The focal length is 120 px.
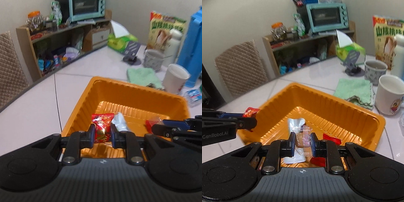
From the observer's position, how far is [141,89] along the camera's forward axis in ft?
0.937

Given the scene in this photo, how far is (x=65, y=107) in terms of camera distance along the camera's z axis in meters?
0.327

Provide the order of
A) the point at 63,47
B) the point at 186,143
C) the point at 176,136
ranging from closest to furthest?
the point at 186,143 < the point at 176,136 < the point at 63,47

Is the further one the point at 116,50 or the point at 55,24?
the point at 55,24

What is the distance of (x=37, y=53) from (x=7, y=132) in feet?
3.195

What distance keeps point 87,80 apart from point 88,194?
38.7 centimetres

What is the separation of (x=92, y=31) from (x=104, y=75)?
32.06 inches

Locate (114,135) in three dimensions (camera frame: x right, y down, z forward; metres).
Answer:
(0.012, 0.033, 0.108)

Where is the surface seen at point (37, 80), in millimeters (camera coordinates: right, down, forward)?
(-253, -79, 406)

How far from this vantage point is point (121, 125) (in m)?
0.257

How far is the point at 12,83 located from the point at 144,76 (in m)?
0.968

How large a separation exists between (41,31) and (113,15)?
0.771 meters

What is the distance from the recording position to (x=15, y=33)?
711mm

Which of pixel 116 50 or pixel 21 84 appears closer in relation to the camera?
pixel 116 50

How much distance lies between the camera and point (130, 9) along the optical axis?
0.849 meters

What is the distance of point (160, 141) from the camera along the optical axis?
7.8 centimetres

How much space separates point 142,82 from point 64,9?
96.6 centimetres

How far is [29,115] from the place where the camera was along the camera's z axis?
0.992ft

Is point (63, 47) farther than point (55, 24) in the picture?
Yes

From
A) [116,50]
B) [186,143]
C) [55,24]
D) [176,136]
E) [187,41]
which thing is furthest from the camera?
[55,24]

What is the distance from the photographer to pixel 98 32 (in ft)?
3.408

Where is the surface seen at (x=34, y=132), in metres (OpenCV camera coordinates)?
(-0.180, 0.085, 0.270)

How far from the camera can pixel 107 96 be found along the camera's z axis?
327mm
